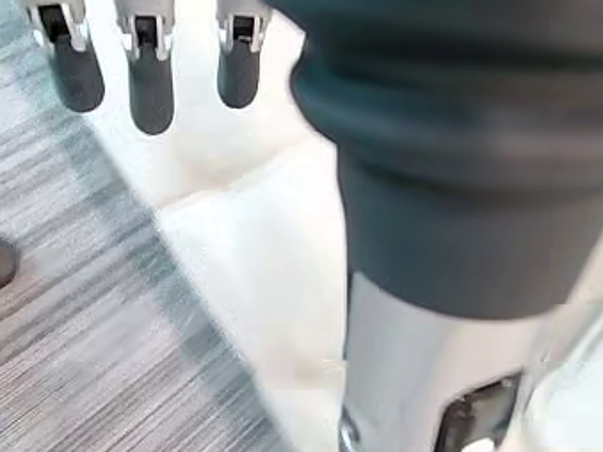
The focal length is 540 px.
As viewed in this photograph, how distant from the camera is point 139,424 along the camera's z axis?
551 millimetres

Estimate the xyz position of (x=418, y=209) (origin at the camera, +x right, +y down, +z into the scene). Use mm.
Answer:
(13, -2, 64)

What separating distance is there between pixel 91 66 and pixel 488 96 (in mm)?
127

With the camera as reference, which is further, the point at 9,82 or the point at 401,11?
the point at 9,82

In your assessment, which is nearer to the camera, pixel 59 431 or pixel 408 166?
pixel 408 166

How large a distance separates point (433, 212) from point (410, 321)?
1.7 cm

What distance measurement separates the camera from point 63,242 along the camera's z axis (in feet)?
1.750

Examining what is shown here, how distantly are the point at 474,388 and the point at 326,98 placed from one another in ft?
0.148

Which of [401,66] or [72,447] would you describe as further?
[72,447]

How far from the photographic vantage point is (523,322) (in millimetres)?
73

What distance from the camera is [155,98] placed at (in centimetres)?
17.0

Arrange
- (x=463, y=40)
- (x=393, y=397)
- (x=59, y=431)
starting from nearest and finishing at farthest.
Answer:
(x=463, y=40) → (x=393, y=397) → (x=59, y=431)

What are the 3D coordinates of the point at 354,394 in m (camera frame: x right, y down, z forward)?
(0.008, 0.026, 0.086)

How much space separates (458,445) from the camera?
85 millimetres

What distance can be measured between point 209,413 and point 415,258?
0.576 meters

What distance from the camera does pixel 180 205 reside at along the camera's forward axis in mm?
370

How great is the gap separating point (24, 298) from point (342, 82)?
535 millimetres

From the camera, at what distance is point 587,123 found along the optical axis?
5.9cm

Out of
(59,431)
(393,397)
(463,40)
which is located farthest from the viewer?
(59,431)

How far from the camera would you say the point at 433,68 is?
0.186 feet

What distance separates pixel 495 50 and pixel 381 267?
0.029 meters

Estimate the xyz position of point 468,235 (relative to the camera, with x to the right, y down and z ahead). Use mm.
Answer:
(18, 1, 64)

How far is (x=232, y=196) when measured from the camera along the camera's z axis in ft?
1.087
